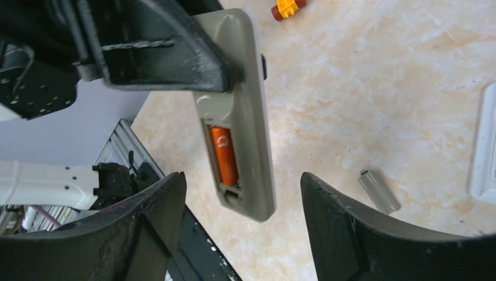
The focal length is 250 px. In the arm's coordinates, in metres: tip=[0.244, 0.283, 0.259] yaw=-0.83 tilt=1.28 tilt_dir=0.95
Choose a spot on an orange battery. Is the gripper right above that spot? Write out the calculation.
Orange battery: pixel (221, 133)
Spot straight below the gripper: (246, 178)
Error right in the image ≈ -0.006 m
Error up in the image ≈ 0.025 m
Image right, in the arm's axes = (cos(yaw), sin(yaw)) = (cos(-0.83), sin(-0.83)) = (0.675, -0.738)
Image up, in the arm's axes = (-sin(yaw), cos(yaw)) = (0.738, 0.675)
Move = error right × image right + error up × image up = -0.006 × (0.675, -0.738) + 0.025 × (0.738, 0.675) = (0.014, 0.021) m
Target = tip + move = (0.244, 0.283) + (0.014, 0.021) = (0.258, 0.304) m
Distance to move = √(0.014² + 0.021²) = 0.025 m
Lined up (within 0.02 m)? 0.025 ≥ 0.02, so no
